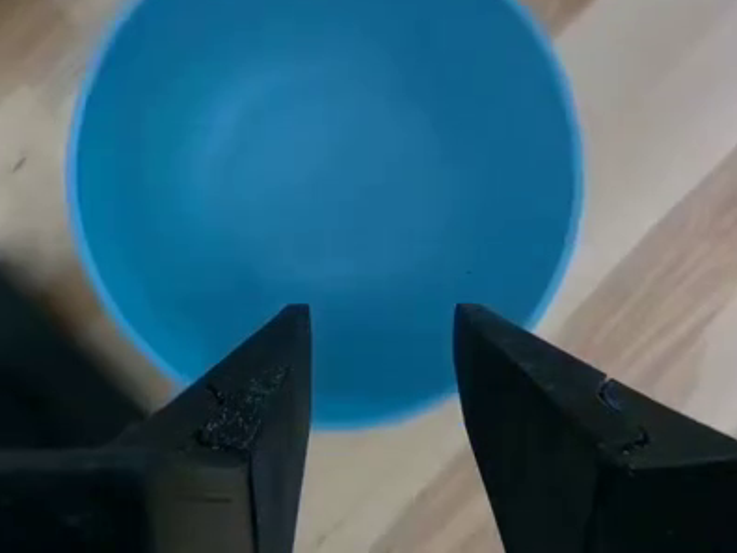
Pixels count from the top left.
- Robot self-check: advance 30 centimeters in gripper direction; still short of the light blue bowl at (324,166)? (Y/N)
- N
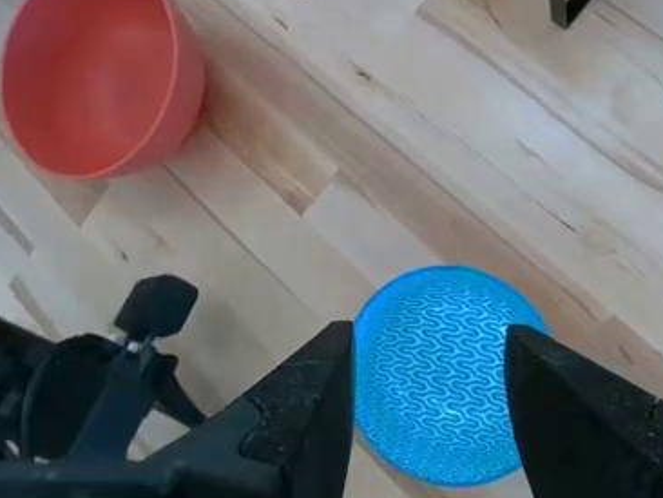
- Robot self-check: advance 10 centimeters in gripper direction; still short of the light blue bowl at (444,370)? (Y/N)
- Y
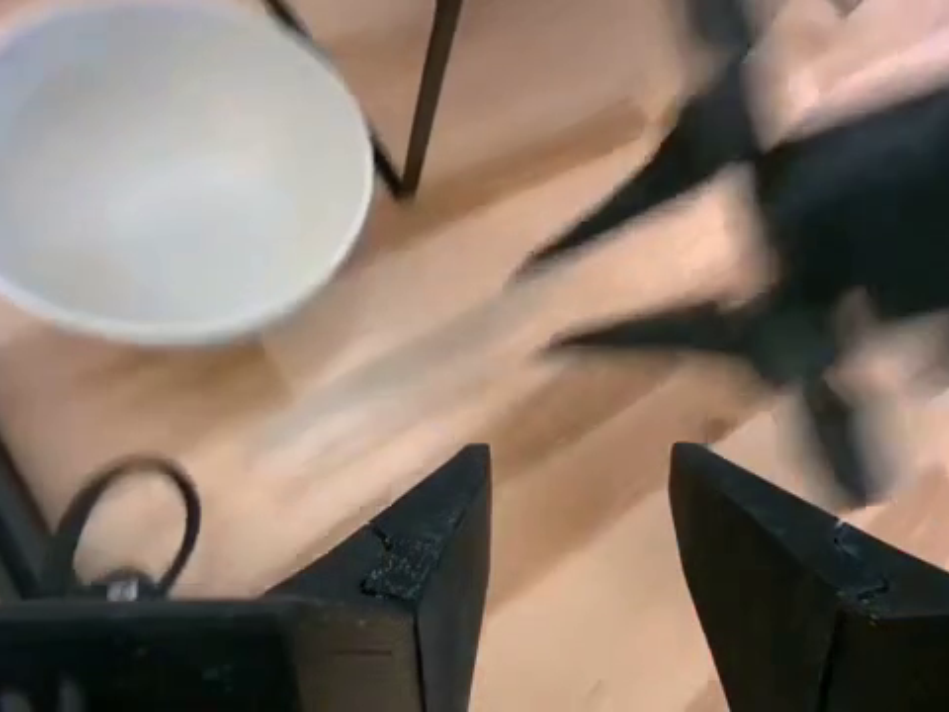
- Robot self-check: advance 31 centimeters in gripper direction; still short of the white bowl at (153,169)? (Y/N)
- N
